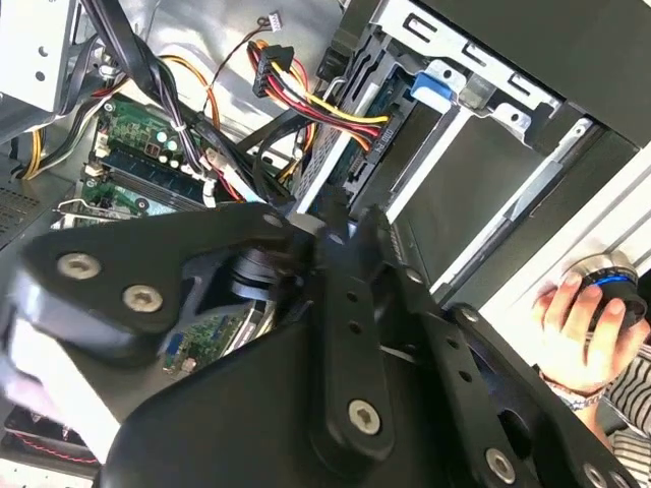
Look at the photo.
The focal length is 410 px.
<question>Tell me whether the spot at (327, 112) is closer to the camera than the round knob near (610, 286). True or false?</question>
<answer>True</answer>
